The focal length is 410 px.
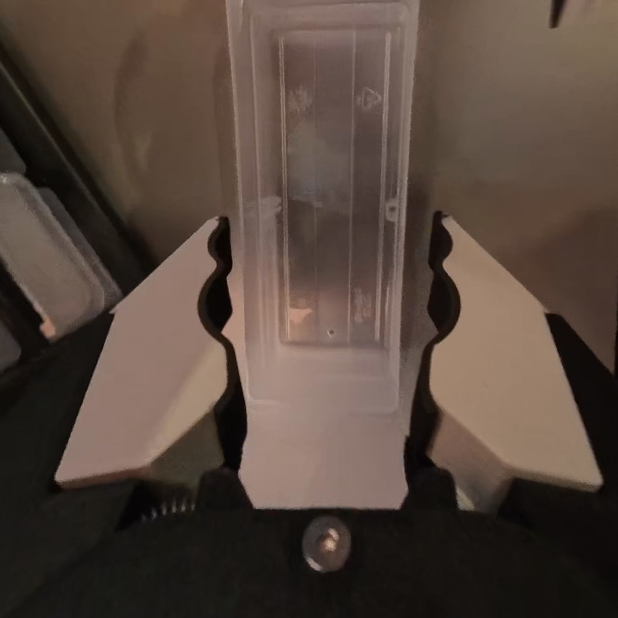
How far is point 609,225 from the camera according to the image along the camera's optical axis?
0.151m

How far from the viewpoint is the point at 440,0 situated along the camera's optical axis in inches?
5.22

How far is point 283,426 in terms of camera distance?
0.209m

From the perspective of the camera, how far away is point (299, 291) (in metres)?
0.183

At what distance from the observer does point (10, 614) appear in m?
0.053

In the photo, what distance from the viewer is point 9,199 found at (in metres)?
0.130

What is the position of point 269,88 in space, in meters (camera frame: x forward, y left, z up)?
(0.150, 0.015, 0.086)

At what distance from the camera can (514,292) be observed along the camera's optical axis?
94 mm

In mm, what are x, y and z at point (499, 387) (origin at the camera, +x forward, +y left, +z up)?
(74, -35, -13)

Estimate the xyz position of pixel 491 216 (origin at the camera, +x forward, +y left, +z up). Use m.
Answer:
(0.158, -0.075, 0.038)

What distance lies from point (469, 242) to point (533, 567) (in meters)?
0.081

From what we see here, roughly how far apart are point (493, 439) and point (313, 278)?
4.79 inches

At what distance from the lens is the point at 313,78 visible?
0.149 meters

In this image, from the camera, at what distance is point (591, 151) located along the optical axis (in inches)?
5.63
